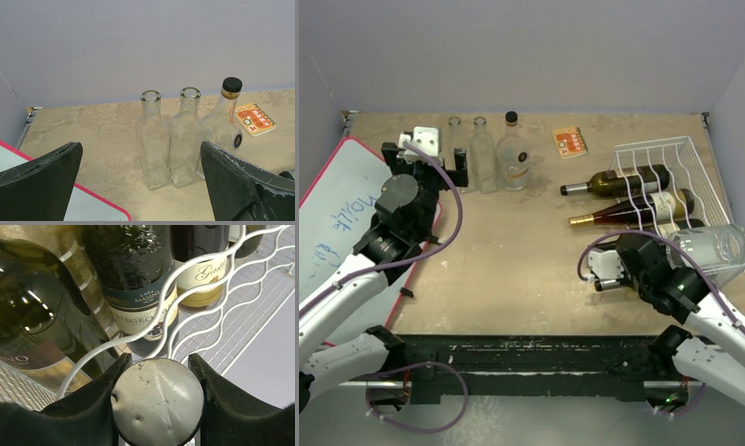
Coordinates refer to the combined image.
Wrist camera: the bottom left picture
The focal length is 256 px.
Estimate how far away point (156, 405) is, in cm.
8.9
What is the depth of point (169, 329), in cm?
28.0
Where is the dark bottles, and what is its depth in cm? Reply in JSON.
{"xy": [135, 249], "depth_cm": 18.2}
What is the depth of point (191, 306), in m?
0.34
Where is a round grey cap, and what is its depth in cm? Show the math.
Location: (158, 405)
Edge pixels: (112, 392), (200, 418)
Size in the image = √((200 − 112)² + (418 − 392)²) = 92 px
True size ≈ 3.2 cm
Distance = focal length × true size ÷ size in the image = 256 × 3.2 ÷ 92 = 8.9 cm
